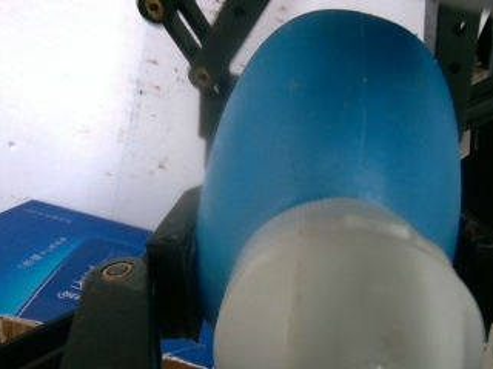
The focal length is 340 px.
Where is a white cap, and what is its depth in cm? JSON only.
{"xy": [347, 297], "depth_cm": 4.9}
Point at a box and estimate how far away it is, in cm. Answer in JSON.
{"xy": [25, 255], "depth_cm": 27.1}
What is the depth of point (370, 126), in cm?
6.5
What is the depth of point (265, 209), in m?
0.064
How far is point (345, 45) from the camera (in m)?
0.071
